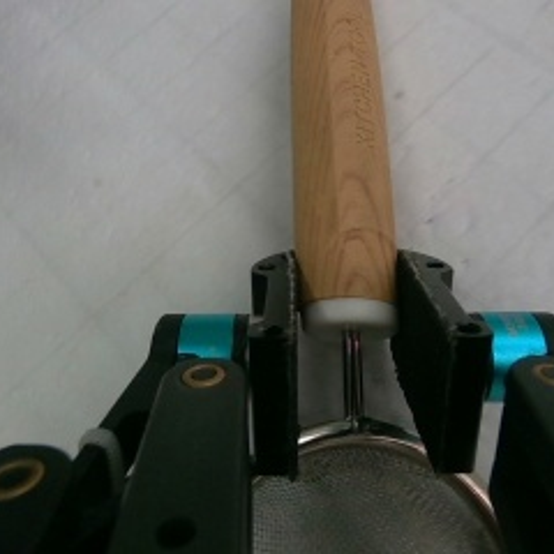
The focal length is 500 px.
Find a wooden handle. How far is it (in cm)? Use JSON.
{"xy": [345, 199], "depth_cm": 8.8}
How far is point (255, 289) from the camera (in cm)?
8.9
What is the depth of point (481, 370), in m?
0.068
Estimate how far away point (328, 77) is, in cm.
9.9
